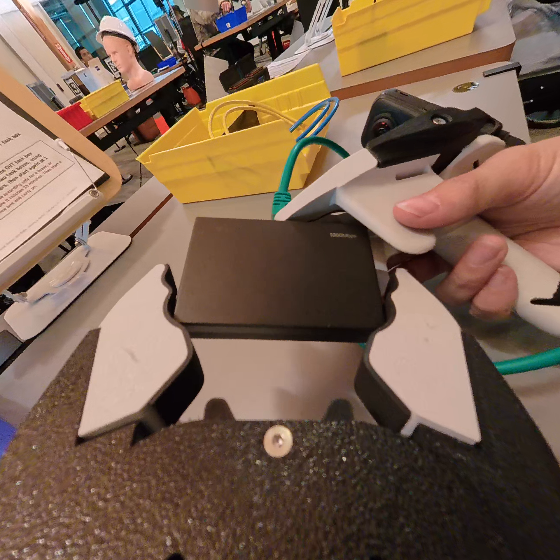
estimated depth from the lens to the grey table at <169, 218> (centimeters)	46
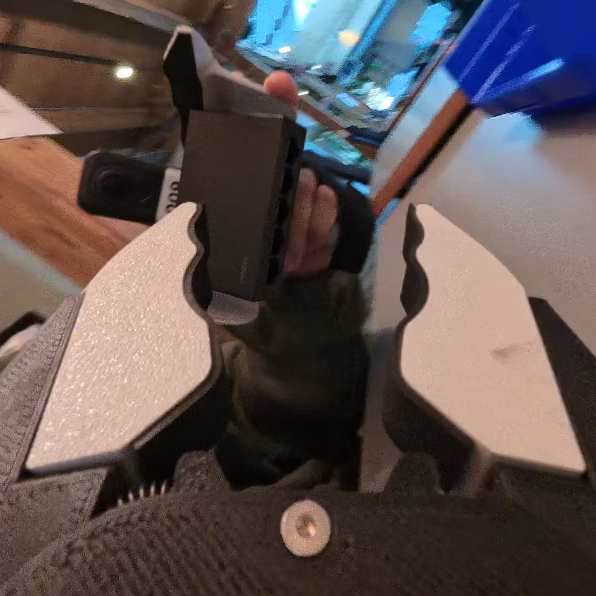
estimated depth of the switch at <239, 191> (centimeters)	19
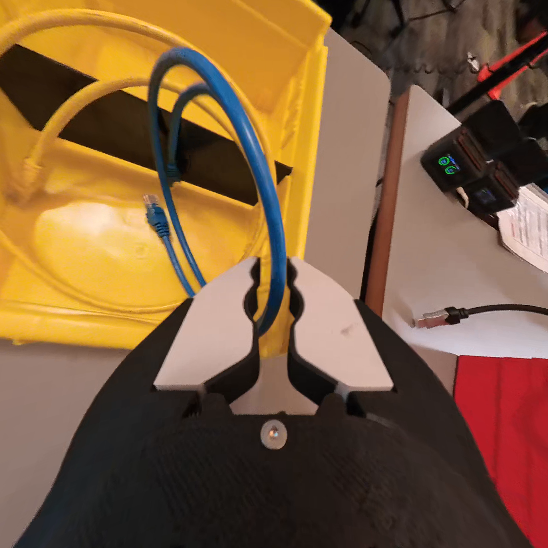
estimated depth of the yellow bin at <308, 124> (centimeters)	18
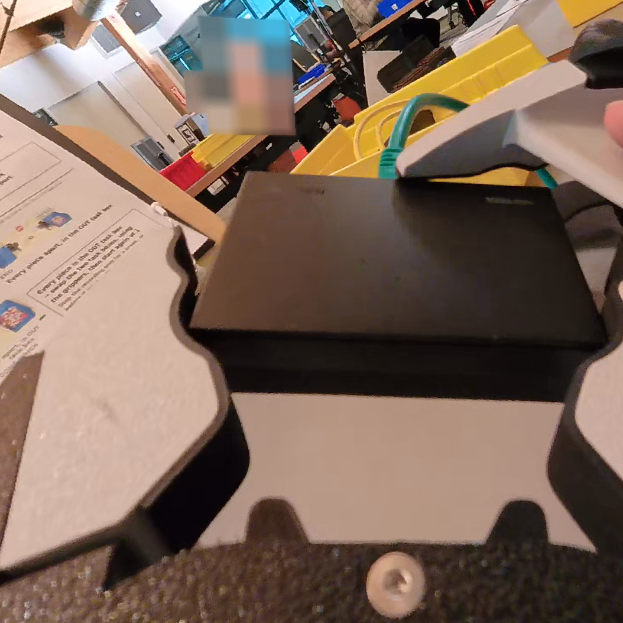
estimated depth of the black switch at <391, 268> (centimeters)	10
